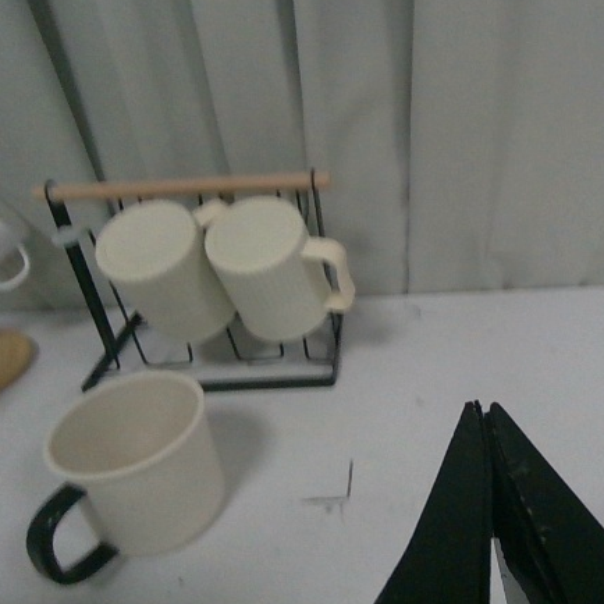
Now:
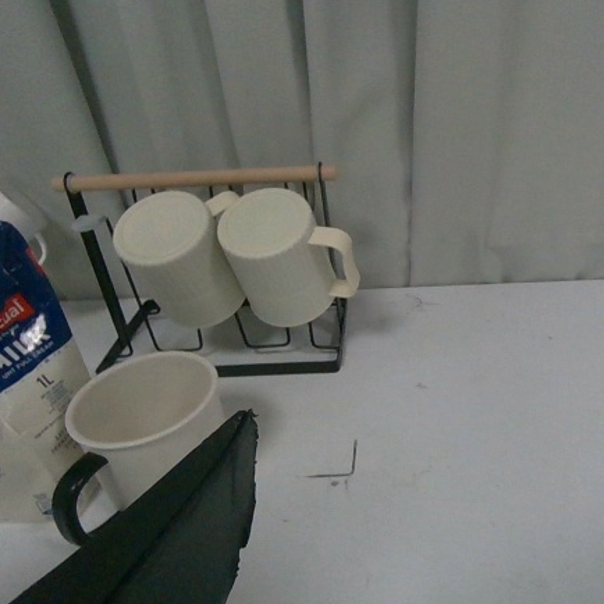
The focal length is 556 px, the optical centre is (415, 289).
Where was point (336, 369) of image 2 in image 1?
[331, 383]
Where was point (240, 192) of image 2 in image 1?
[230, 200]
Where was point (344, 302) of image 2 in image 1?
[339, 315]
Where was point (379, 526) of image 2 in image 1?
[375, 555]
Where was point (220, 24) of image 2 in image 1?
[207, 25]
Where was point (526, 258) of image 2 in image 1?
[528, 264]
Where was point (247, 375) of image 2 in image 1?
[238, 389]
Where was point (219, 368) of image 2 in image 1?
[207, 386]
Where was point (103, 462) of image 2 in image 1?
[81, 495]
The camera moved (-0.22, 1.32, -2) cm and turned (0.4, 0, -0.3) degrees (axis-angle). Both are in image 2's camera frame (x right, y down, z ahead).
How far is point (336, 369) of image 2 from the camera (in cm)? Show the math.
Match in image 1: (331, 383)
Lens distortion: small
Without the rotation = (331, 383) rotated by (-0.4, 0, 0.3) degrees = (330, 387)
Parallax in y = 387 − 369 = 18 px
Pixels from centre = 387 − 289 = 98 px
Depth = (focal length × move down − pixels from centre × move ahead) / parallax = (556 × 1.32 − 98 × (-2)) / 18 = (733.92 − (-196)) / 18 = 929.92 / 18 = 51.7 cm
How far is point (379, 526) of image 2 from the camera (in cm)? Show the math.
Match in image 1: (375, 555)
Lens distortion: small
Without the rotation = (375, 555) rotated by (-0.4, 0, 0.3) degrees = (373, 560)
Parallax in y = 560 − 526 = 34 px
Pixels from centre = 560 − 289 = 271 px
Depth = (focal length × move down − pixels from centre × move ahead) / parallax = (556 × 1.32 − 271 × (-2)) / 34 = (733.92 − (-542)) / 34 = 1275.92 / 34 = 37.5 cm
